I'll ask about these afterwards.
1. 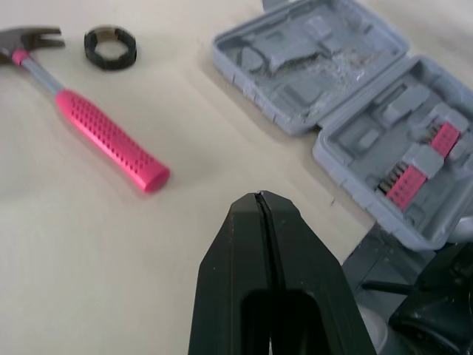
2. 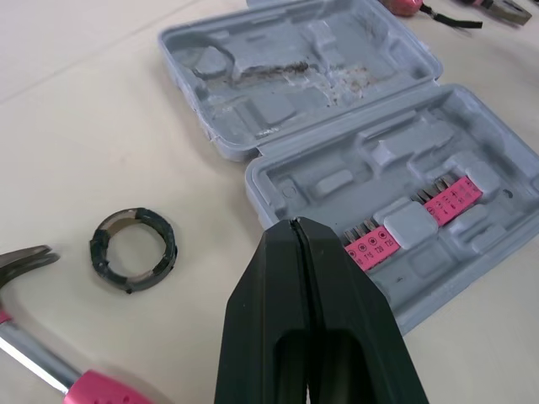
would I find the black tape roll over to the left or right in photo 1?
Left

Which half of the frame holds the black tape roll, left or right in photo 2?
Left

